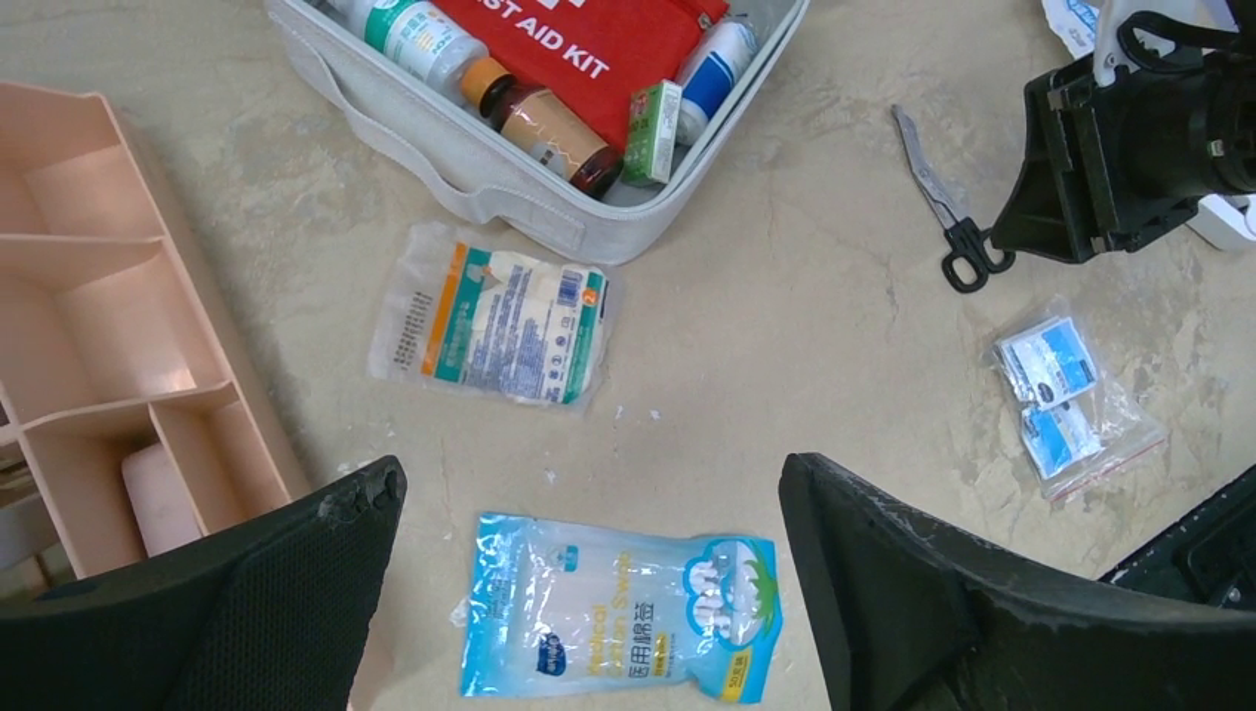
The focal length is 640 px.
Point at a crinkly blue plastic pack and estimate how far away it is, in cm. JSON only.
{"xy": [608, 611], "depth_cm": 34.3}
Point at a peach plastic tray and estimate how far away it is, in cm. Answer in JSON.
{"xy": [128, 376], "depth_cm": 30.5}
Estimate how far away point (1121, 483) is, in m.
0.446
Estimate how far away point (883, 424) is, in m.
0.415
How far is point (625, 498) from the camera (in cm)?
37.0
